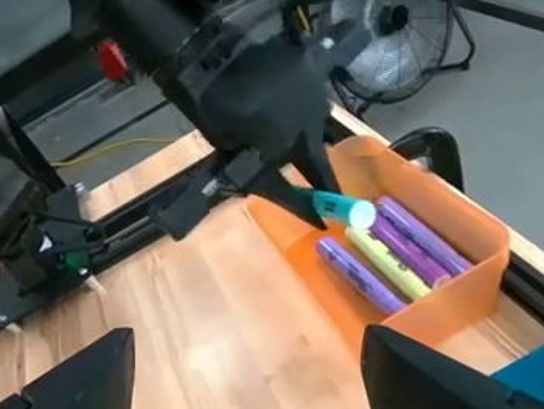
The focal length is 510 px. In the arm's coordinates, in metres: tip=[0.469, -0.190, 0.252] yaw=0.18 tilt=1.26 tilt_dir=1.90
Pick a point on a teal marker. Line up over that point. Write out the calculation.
Teal marker: pixel (355, 212)
Where the gripper would land: below the image
Offset right in the image ≈ 0.034 m
Offset up in the image ≈ 0.196 m
Image right, in the arm's axes = (cos(yaw), sin(yaw)) = (cos(0.18), sin(0.18)) = (0.984, 0.179)
Image up, in the arm's axes = (-sin(yaw), cos(yaw)) = (-0.179, 0.984)
Move = offset right × image right + offset up × image up = 0.034 × (0.984, 0.179) + 0.196 × (-0.179, 0.984) = (-0.002, 0.199) m
Target = tip + move = (0.469, -0.190) + (-0.002, 0.199) = (0.467, 0.009) m
Length of the move = √((-0.002)² + 0.199²) = 0.199 m
Already lined up (within 0.02 m)? 0.199 ≥ 0.02, so no
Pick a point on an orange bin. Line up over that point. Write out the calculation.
Orange bin: pixel (375, 173)
Where the gripper would land: below the image
Offset right in the image ≈ 0.065 m
Offset up in the image ≈ 0.329 m
Image right, in the arm's axes = (cos(yaw), sin(yaw)) = (cos(0.18), sin(0.18)) = (0.984, 0.179)
Image up, in the arm's axes = (-sin(yaw), cos(yaw)) = (-0.179, 0.984)
Move = offset right × image right + offset up × image up = 0.065 × (0.984, 0.179) + 0.329 × (-0.179, 0.984) = (0.005, 0.335) m
Target = tip + move = (0.469, -0.190) + (0.005, 0.335) = (0.474, 0.145) m
Length of the move = √(0.005² + 0.335²) = 0.335 m
Already lined up (within 0.02 m)? 0.335 ≥ 0.02, so no
